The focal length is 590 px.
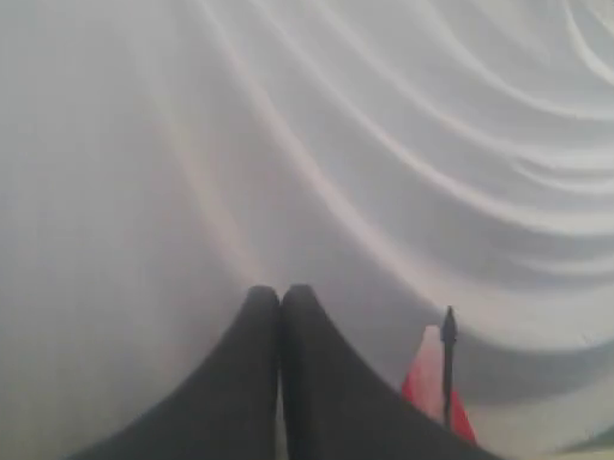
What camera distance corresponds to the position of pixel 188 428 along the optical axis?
0.066 metres

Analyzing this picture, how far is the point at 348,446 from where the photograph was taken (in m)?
0.062

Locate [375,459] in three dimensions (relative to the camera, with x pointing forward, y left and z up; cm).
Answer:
(5.9, -0.6, -2.2)

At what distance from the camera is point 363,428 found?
67 mm

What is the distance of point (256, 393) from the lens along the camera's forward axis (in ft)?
0.249

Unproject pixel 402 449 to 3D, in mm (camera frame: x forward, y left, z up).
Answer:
(61, -9, -22)

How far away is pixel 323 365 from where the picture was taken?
8.4 centimetres

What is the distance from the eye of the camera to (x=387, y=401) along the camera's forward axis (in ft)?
0.243

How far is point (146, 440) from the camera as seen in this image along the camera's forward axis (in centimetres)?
6.3

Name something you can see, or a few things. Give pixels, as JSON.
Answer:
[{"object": "red flag", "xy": [427, 387]}]

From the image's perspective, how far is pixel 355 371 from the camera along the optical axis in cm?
8.2
